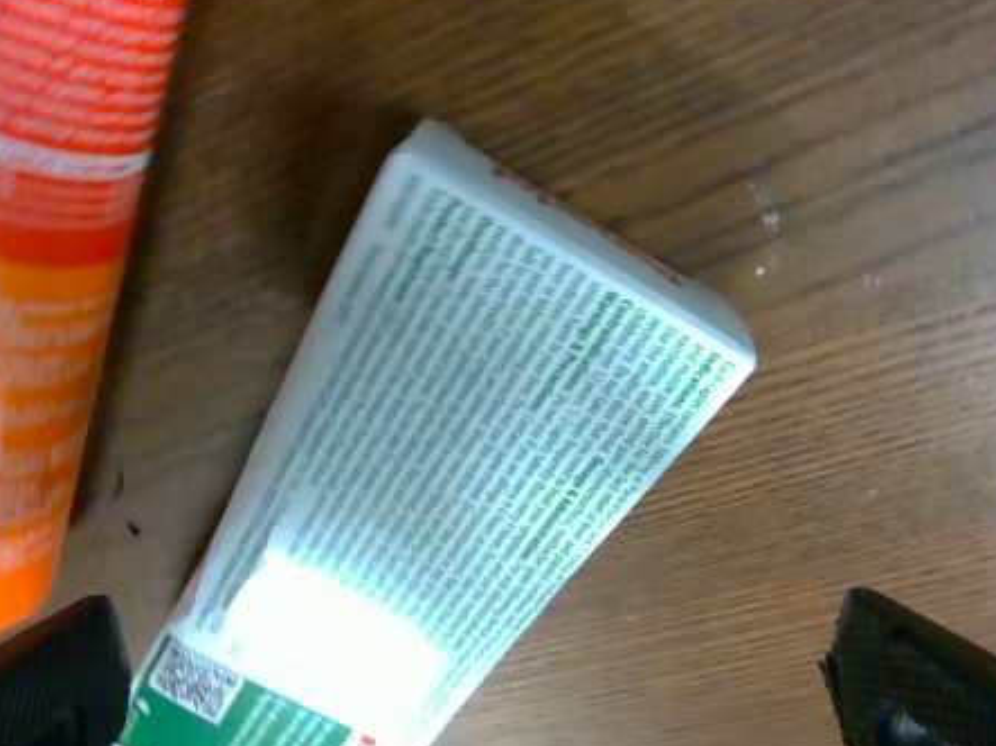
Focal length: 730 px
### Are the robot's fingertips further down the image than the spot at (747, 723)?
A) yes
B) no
B

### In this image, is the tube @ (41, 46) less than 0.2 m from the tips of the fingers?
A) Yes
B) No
A

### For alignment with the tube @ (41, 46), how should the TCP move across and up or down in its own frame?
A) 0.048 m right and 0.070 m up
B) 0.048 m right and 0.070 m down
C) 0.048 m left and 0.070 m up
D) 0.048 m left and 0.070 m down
C

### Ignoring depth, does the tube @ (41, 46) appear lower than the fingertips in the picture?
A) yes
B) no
B

